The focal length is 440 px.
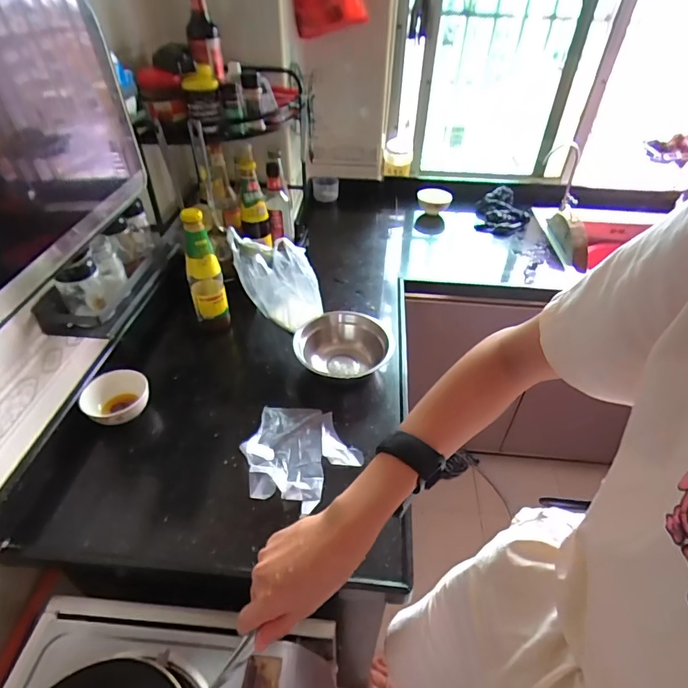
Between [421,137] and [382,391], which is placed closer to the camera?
[382,391]

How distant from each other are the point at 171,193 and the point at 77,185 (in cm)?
108.8

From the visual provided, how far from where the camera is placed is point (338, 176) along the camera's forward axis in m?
1.660

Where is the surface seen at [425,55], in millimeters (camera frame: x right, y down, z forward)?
(307, -1090, 1659)

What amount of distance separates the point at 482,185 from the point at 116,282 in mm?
1351

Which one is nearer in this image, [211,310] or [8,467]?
[8,467]

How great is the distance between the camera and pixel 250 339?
106.2 centimetres

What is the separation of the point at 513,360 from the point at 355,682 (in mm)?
1128

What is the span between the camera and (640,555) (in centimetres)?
23.3

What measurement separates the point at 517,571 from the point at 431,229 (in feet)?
4.303

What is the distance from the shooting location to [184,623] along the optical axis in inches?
23.78

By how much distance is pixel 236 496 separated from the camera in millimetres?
687

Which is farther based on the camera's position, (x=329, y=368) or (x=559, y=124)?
(x=559, y=124)

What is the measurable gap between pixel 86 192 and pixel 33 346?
1.492 meters

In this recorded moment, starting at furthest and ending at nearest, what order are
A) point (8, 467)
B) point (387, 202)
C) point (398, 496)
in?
point (387, 202) → point (8, 467) → point (398, 496)

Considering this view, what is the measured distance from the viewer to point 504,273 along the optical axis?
2119 mm

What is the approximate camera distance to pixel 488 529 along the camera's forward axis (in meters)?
1.469

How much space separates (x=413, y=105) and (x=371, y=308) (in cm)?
111.4

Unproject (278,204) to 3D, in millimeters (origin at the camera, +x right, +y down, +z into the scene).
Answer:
(-174, -372, 1168)

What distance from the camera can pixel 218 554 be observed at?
0.615 m

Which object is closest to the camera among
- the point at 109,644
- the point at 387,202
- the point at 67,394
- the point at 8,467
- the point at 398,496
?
the point at 398,496

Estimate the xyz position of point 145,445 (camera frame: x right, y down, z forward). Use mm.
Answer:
(-352, 180, 779)

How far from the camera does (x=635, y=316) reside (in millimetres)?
259
